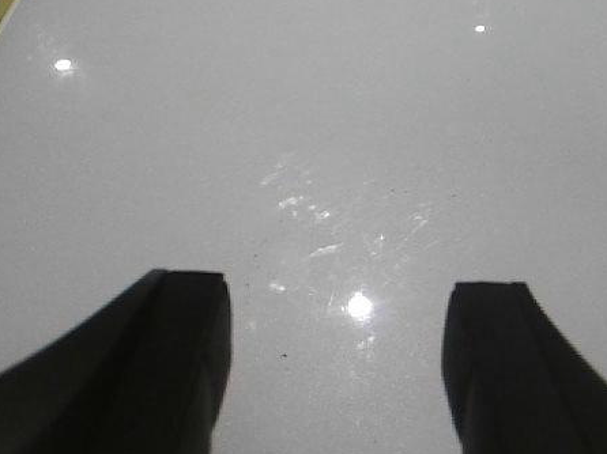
- farther object (point column 70, row 234 | point column 508, row 409): point column 70, row 234
- measured depth of point column 494, row 397: 0.085 m
- depth of point column 146, row 374: 0.091 m
- closer one (point column 8, row 139, point column 68, row 356): point column 68, row 356
- point column 542, row 204 camera distance: 0.410 m
- distance point column 508, row 409 to point column 542, row 204: 0.351 m
- distance from point column 70, row 234 to point column 68, row 356: 0.384 m
